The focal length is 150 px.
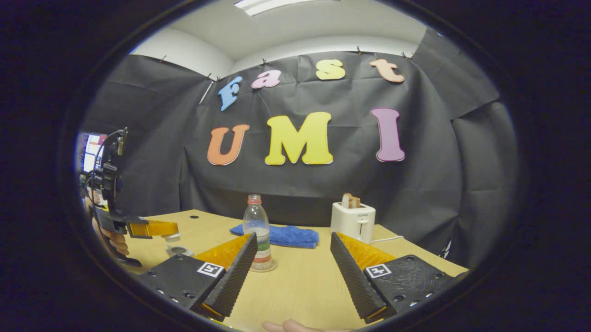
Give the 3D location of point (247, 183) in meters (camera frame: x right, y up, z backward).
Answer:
(-0.255, -0.018, -0.822)

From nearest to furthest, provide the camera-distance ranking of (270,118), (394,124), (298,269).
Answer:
(298,269)
(394,124)
(270,118)

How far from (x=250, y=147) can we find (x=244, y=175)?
18.9 cm

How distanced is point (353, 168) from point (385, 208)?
278mm

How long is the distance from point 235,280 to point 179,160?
118.9 centimetres

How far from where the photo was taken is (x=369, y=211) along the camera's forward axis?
46.2cm

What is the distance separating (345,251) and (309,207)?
0.650m

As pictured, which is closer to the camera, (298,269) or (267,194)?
(298,269)

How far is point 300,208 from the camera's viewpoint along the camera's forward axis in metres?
0.751

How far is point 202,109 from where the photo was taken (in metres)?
0.999

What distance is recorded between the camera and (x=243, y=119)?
889 mm

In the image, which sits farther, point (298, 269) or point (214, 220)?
point (214, 220)

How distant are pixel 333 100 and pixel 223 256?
90.4cm

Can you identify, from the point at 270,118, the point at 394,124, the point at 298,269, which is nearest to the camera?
the point at 298,269

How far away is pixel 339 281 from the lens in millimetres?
282

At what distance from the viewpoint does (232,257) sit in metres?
0.088

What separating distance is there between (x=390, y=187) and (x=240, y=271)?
74.6cm

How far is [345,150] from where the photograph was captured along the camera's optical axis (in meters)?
0.701

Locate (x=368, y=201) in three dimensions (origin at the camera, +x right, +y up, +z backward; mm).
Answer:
(360, -115, -668)

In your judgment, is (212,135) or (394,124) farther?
(212,135)

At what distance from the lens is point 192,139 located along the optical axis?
0.912m

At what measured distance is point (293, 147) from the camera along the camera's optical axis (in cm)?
78.0

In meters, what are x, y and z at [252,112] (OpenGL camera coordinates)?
(-0.264, 0.498, -0.877)
